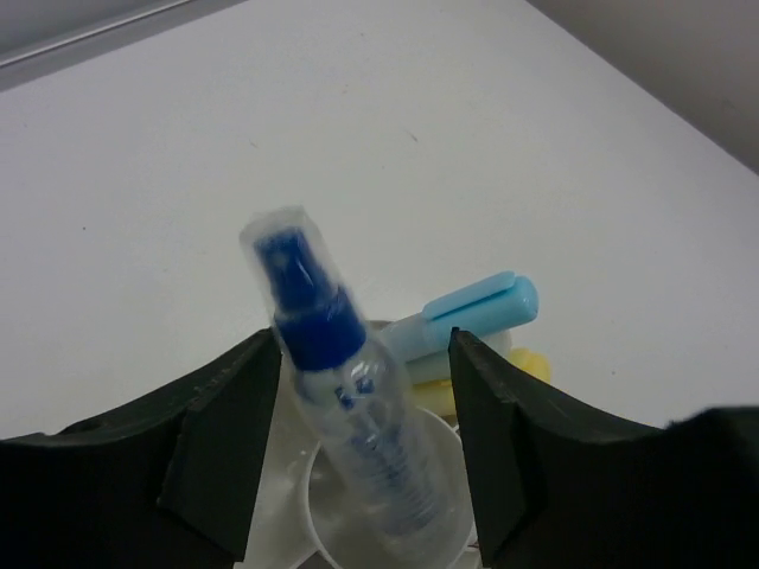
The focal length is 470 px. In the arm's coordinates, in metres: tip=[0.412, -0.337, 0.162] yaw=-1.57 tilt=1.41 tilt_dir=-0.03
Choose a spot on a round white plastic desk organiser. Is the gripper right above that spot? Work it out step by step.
Round white plastic desk organiser: at (338, 530)
Going straight down, the gripper lands at: (329, 442)
Offset right in the image ≈ -0.001 m
Offset up in the image ≈ -0.052 m
Image right, in the arm's axes = (cos(yaw), sin(yaw)) = (cos(-1.57), sin(-1.57)) = (0.001, -1.000)
Image up, in the arm's axes = (-sin(yaw), cos(yaw)) = (1.000, 0.001)
Move = offset right * image right + offset up * image up = -0.001 * (0.001, -1.000) + (-0.052) * (1.000, 0.001) = (-0.052, 0.001) m
Target = tip + move = (0.412, -0.337) + (-0.052, 0.001) = (0.360, -0.336) m
Distance to move = sqrt((-0.052)^2 + 0.001^2) = 0.052 m
Lined up (within 0.02 m)? 0.052 >= 0.02, so no
